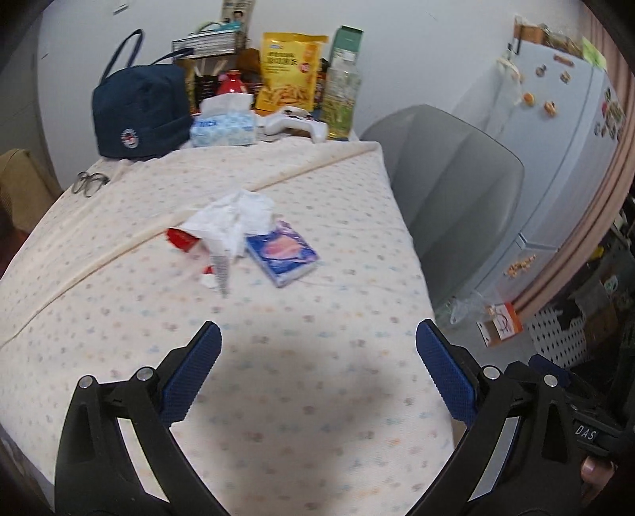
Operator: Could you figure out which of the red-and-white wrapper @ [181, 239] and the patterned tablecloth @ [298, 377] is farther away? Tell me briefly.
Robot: That would be the red-and-white wrapper.
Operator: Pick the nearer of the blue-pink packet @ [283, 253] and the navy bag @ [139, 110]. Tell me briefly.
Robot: The blue-pink packet is nearer.
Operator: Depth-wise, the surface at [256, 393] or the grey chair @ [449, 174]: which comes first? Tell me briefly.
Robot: That's the surface at [256, 393].
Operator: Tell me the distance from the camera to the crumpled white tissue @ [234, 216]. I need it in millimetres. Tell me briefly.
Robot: It's roughly 259 mm from the lens.
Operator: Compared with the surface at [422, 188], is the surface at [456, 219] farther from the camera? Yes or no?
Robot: No
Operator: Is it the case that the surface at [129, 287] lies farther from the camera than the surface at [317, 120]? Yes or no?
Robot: No
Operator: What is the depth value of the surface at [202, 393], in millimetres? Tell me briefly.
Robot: 160 mm from the camera.
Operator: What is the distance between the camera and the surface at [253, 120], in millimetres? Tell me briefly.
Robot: Its depth is about 427 mm.
